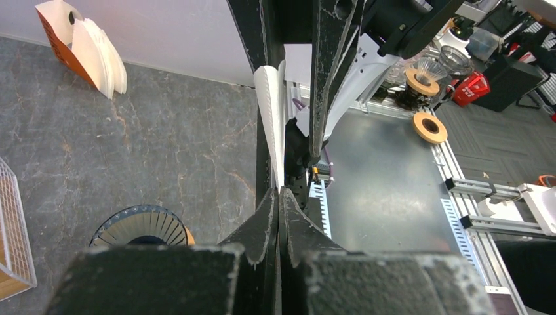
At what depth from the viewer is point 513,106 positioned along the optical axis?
3.116m

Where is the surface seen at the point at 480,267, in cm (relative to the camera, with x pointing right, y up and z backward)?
(46.6, -25.7, -65.8)

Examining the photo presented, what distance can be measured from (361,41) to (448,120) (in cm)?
253.8

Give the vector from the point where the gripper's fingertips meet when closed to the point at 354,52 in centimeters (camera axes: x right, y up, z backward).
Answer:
(5.0, 8.9, -3.9)

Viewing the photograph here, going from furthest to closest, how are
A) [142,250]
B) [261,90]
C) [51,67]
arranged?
1. [51,67]
2. [261,90]
3. [142,250]

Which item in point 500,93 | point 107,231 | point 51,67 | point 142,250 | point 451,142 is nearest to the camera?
point 142,250

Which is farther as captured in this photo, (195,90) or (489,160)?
(489,160)

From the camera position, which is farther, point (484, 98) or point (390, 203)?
point (484, 98)

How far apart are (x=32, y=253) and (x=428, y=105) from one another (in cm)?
107.9

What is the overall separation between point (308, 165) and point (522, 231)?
65.1 cm

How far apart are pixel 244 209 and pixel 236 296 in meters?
0.547

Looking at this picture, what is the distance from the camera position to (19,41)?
63.4cm

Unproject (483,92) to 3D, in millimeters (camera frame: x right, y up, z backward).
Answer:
(1862, 611, -2598)

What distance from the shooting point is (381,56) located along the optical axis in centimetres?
40.1

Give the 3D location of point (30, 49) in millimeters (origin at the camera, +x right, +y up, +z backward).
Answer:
(-566, 244, -630)

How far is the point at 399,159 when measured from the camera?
0.789m

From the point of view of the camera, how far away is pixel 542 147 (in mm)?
2765

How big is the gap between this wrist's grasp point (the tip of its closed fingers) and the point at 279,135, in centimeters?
3.1

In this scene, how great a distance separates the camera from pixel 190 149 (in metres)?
0.610

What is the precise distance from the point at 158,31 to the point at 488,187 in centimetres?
98.0

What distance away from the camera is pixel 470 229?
0.715 metres

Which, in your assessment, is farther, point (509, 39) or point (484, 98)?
point (509, 39)

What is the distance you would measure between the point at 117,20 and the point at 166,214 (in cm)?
57.8

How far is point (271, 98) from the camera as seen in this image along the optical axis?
0.148m

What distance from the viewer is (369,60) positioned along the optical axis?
411mm

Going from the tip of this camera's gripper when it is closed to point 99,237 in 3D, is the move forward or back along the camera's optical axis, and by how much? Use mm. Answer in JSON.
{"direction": "forward", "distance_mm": 146}

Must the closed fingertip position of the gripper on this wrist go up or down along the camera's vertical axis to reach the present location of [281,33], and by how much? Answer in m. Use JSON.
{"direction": "up", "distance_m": 0.098}
